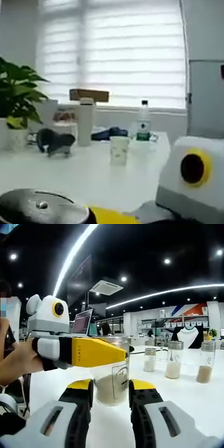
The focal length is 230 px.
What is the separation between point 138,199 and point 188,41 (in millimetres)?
2003

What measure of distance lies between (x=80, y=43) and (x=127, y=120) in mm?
984

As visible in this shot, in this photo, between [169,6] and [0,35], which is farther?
[0,35]

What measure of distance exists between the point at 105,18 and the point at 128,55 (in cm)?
50.0

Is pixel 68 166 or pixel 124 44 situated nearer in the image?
pixel 68 166

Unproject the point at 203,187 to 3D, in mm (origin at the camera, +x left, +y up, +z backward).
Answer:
(-72, -54, -154)

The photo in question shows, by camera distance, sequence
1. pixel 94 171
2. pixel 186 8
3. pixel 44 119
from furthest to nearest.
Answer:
1. pixel 186 8
2. pixel 44 119
3. pixel 94 171

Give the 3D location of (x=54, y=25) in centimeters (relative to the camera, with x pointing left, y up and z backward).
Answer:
(63.7, 103.4, -250.8)

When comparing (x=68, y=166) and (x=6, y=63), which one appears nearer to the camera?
(x=68, y=166)

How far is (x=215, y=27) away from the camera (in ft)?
6.65

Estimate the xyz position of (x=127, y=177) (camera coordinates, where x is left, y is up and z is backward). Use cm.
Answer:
(-4.7, -17.4, -59.6)

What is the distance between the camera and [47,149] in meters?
0.77

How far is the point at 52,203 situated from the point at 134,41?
2.34m

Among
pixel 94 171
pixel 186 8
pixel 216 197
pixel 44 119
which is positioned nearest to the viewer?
pixel 216 197

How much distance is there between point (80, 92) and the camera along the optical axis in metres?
1.75

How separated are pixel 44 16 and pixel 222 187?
282.7cm

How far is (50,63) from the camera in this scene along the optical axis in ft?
8.27

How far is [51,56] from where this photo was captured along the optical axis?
2.52m

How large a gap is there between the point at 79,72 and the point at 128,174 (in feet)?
6.38

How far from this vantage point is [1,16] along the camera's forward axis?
2672 mm

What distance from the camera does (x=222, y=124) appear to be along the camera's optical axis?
180.1 centimetres

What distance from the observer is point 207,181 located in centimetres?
15.3

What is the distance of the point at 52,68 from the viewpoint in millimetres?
2516
